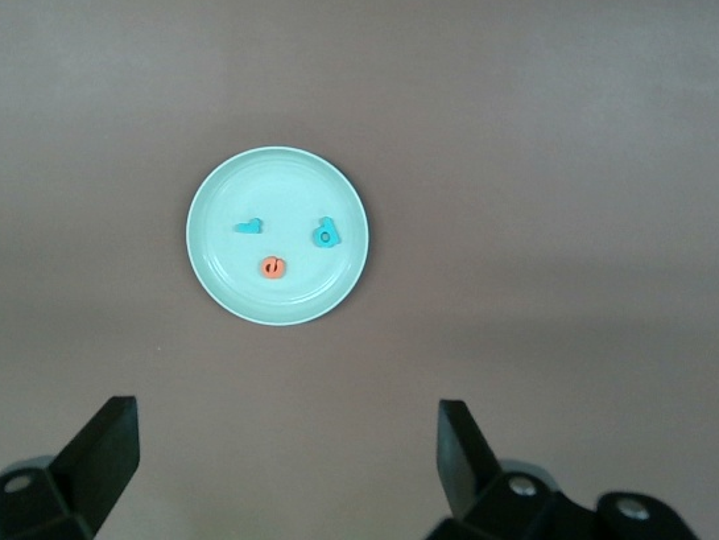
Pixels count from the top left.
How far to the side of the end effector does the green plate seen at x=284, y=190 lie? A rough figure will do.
left: 32mm
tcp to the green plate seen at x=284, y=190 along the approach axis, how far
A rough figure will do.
411mm
